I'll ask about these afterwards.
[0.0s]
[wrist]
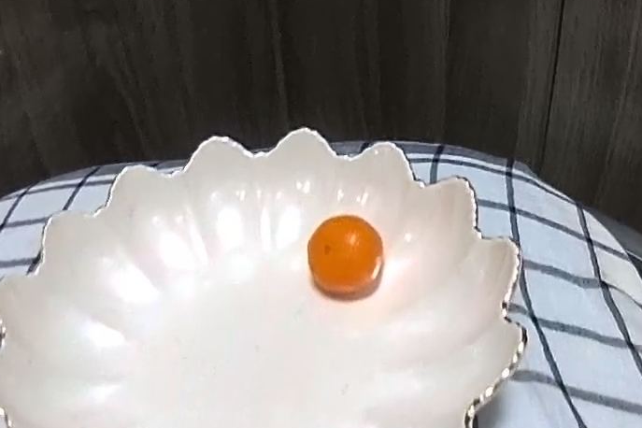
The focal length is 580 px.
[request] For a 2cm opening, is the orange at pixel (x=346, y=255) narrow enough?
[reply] No
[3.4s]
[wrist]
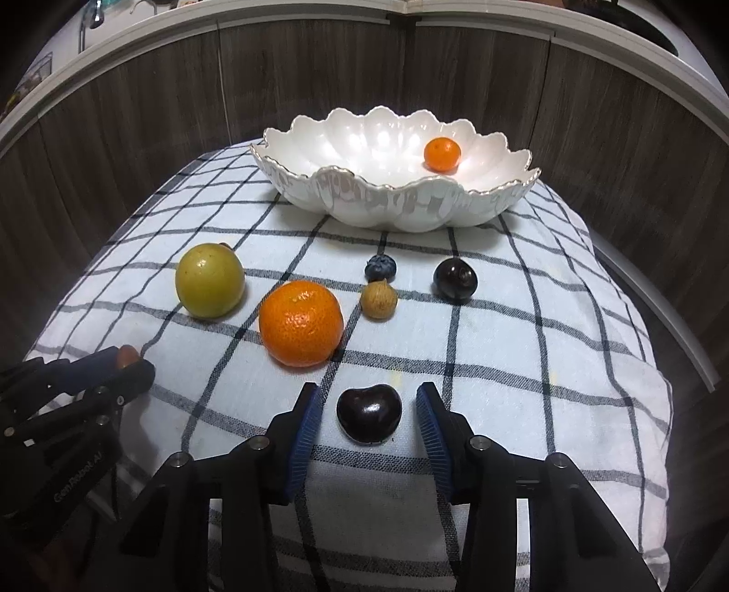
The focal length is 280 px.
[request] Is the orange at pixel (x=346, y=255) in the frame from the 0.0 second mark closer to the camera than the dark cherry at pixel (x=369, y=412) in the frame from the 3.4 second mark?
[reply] No
